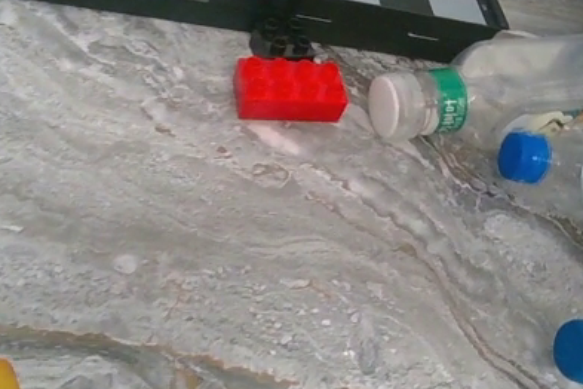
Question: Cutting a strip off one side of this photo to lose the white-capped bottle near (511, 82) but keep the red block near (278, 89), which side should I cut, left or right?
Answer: right

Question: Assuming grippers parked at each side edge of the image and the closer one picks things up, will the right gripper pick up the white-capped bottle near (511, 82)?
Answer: yes

